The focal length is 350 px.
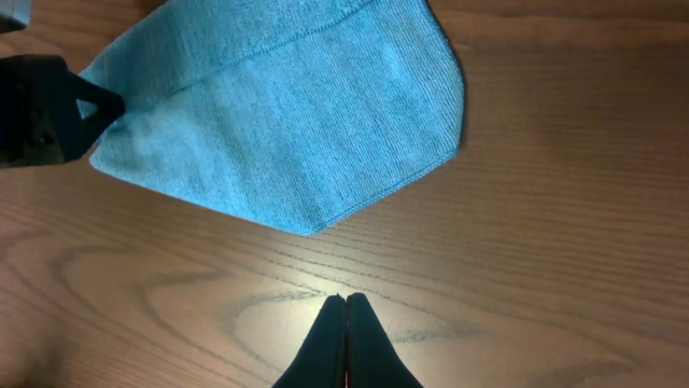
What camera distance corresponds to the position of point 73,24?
33.1cm

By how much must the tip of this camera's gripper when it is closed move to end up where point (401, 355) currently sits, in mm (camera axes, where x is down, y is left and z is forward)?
(80, -42, 150)

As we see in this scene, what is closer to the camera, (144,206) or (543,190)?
(543,190)

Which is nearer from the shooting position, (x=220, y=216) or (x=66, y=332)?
(x=220, y=216)

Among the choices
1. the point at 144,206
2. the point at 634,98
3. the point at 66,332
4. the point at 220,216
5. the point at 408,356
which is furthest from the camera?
the point at 66,332

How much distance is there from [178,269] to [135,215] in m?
0.067

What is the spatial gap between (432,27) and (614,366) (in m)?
0.235

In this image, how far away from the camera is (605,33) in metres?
0.199

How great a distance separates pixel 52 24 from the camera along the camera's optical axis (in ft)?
1.114

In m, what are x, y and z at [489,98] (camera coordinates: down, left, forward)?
(-0.059, -0.094, 0.220)

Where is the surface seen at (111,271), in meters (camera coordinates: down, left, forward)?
(0.075, 0.220, 0.331)

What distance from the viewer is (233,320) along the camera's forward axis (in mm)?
289

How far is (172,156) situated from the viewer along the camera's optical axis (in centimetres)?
29.0

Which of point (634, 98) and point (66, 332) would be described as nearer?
point (634, 98)

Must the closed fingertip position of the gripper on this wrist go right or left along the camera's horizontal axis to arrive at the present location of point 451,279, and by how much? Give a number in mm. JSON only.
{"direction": "right", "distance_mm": 74}

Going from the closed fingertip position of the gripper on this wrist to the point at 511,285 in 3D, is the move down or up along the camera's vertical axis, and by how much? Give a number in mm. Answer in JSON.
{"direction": "down", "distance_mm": 24}

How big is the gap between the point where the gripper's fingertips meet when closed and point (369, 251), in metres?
0.156

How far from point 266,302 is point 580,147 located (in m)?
0.243

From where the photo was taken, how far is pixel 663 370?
19.7 cm

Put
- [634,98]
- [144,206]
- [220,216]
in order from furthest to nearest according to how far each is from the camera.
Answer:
[144,206]
[220,216]
[634,98]

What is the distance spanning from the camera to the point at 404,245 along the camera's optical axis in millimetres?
241

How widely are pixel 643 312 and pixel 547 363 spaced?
61 mm

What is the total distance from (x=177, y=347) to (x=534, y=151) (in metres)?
0.326

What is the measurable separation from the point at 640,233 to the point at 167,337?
1.194ft

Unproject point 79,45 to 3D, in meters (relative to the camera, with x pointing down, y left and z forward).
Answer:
(-0.140, 0.250, 0.330)

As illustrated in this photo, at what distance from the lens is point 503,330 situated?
223 mm

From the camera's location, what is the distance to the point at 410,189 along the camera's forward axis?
23.8cm
